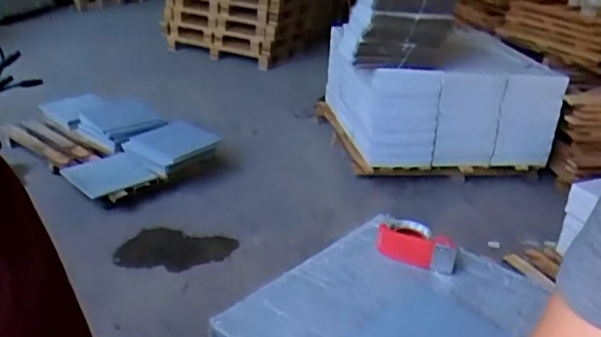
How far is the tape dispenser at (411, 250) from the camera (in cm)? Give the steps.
Endpoints: (377, 232), (456, 255)
Actual size ~ 15.7 cm
Apparent size = sqrt((456 - 377)**2 + (255 - 232)**2) = 82 px
Focal length ~ 540 px
Depth = focal length * actual size / apparent size = 540 * 15.7 / 82 = 103.4 cm
